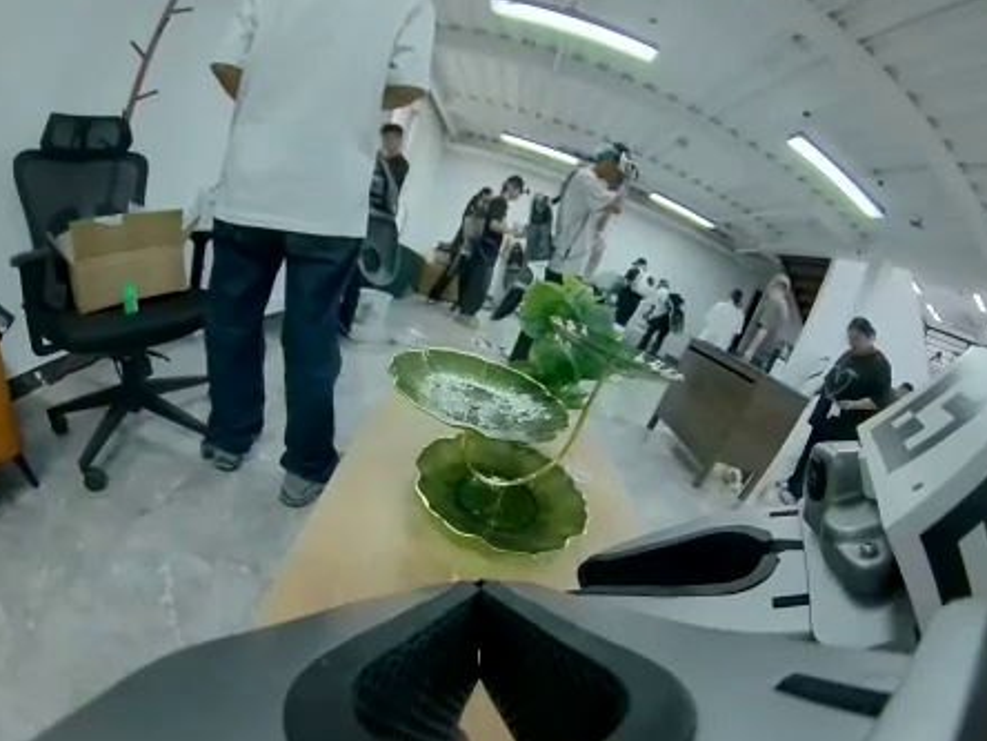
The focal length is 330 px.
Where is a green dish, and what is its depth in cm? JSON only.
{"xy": [534, 517], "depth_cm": 45.8}
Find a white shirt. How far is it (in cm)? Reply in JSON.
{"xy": [312, 139], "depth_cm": 50.9}
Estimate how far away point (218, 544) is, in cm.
69.1
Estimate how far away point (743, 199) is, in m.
3.309
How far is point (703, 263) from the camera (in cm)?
453.9
